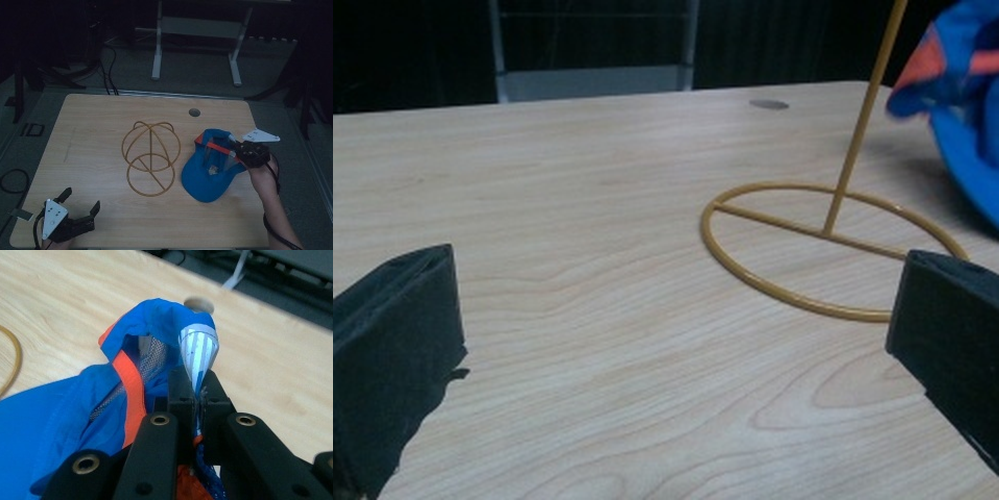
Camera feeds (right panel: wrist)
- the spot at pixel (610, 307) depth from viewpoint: 9 in
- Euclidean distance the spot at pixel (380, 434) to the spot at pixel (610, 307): 6 in
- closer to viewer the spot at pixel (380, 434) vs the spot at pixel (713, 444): the spot at pixel (380, 434)
